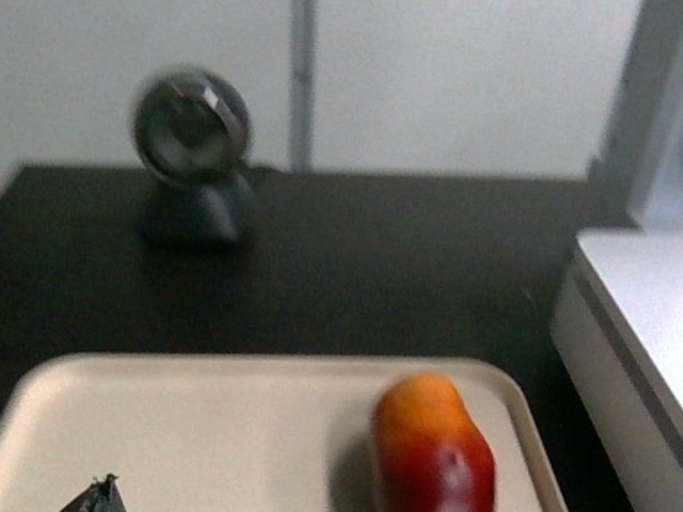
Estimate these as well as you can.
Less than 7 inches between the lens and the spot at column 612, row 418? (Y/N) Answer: N
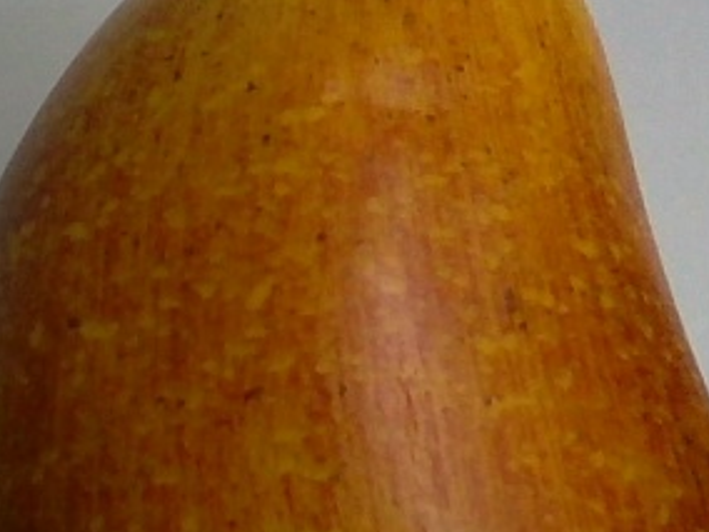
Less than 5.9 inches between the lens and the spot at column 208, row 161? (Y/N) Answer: Y
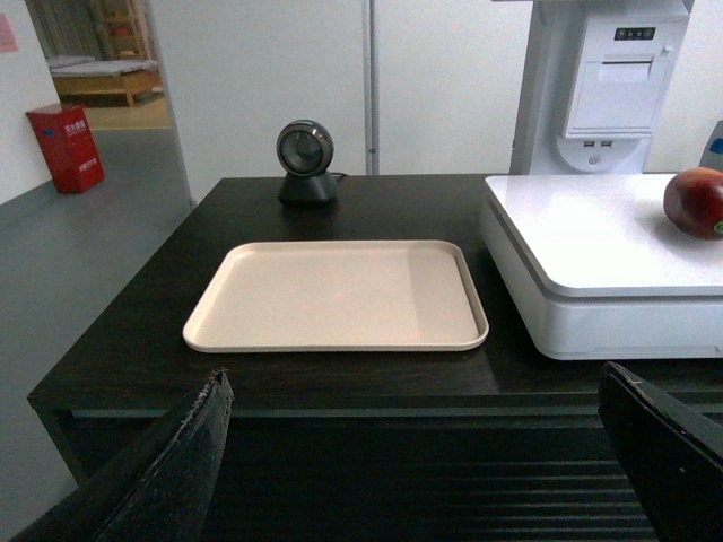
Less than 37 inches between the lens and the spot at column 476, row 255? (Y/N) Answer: Y
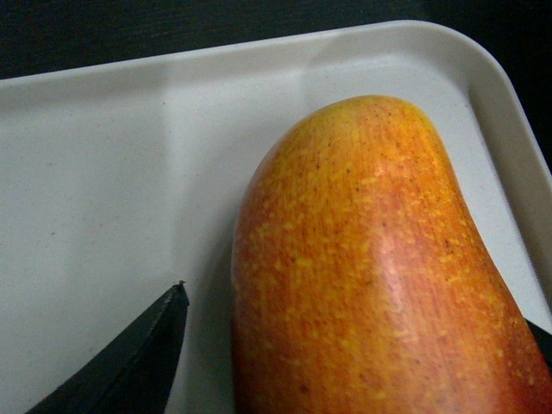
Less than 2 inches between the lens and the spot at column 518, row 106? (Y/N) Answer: N
